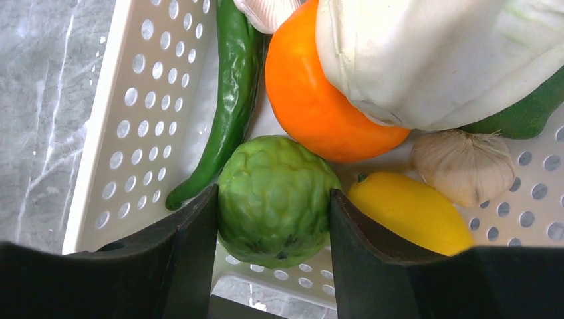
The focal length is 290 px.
Seen from the camera, which is farther off, the garlic at <465, 166> or the orange at <319, 100>?

the garlic

How far is the lemon at <412, 212> to the basket at <133, 119> in millimeters?

141 mm

Could you work out the distance between the orange at <319, 100> and the surface at <312, 67> in millimeters?

14 mm

